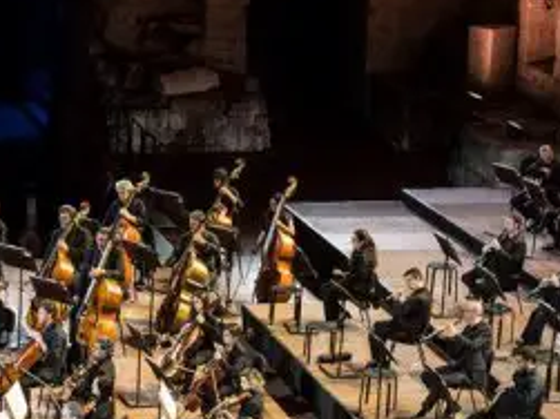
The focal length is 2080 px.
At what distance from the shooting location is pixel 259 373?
19083mm

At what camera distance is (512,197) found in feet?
80.3

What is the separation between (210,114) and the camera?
2953 centimetres

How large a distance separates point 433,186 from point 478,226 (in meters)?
3.81

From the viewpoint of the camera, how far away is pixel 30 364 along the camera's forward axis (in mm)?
19228

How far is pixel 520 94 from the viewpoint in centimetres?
2986

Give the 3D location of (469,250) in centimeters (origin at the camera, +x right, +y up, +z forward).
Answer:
(221, -48, 2441)

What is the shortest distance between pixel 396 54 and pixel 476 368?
13.9 metres

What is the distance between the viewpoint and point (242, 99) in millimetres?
29761

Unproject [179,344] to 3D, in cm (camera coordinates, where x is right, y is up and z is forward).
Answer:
(-93, -125, 1926)

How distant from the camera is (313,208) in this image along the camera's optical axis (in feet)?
86.5

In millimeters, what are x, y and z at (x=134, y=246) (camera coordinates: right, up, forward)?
(-1420, -360, 20323)

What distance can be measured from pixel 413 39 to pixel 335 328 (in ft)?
37.6

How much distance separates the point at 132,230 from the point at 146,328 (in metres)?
1.44

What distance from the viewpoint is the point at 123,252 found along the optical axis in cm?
2058

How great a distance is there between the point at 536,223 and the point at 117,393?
572 centimetres

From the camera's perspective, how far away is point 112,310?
803 inches
